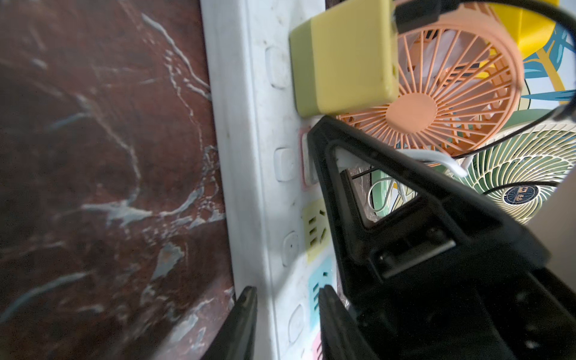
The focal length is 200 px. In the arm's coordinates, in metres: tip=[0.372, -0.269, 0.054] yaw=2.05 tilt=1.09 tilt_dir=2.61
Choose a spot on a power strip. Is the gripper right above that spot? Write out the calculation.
Power strip: pixel (274, 205)
Spot straight below the gripper: (287, 293)
Offset right in the image ≈ -0.003 m
Offset up in the image ≈ 0.039 m
Image right, in the arm's axes = (cos(yaw), sin(yaw)) = (cos(2.05), sin(2.05)) = (-0.461, 0.887)
Image up, in the arm's axes = (-sin(yaw), cos(yaw)) = (-0.887, -0.461)
Move = offset right × image right + offset up × image up = -0.003 × (-0.461, 0.887) + 0.039 × (-0.887, -0.461) = (-0.033, -0.021) m
Target = tip + move = (0.372, -0.269) + (-0.033, -0.021) = (0.339, -0.290) m
Length of the move = √((-0.033)² + (-0.021)²) = 0.039 m
Lined up (within 0.02 m)? 0.039 ≥ 0.02, so no
